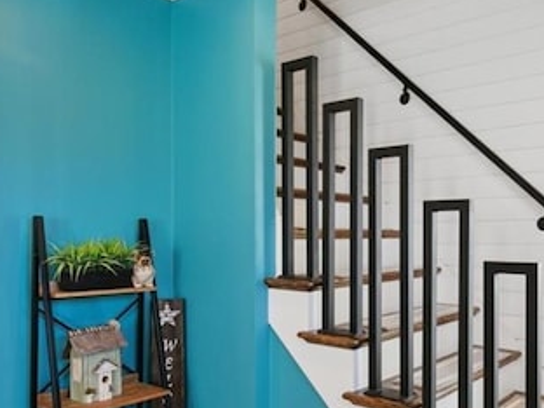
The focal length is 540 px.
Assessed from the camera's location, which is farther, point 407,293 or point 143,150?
point 143,150

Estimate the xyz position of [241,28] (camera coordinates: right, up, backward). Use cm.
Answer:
(-11, 74, -244)

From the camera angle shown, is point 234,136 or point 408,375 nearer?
point 408,375

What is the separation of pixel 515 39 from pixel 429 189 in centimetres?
84

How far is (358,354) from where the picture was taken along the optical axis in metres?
1.99

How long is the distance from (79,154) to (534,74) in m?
2.04

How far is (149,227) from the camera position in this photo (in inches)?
102

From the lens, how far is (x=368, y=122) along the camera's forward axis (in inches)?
121

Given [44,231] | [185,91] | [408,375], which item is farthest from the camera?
[185,91]

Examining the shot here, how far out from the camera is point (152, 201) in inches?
103

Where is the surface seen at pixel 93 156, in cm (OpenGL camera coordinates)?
(-72, 19, -245)

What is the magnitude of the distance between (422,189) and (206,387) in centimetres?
148

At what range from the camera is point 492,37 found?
261 centimetres

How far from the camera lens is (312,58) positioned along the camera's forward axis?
2.36 m

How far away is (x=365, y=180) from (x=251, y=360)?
130cm

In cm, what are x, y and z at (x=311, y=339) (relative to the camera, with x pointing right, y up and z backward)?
(16, -54, -212)

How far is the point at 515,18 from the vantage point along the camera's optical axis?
99.7 inches

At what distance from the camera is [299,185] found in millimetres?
3122

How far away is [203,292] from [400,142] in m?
1.32

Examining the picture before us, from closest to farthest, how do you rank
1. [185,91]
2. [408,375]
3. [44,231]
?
[408,375] < [44,231] < [185,91]

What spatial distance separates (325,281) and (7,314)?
1175 mm

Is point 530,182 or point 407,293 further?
point 530,182

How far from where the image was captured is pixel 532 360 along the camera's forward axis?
144 cm
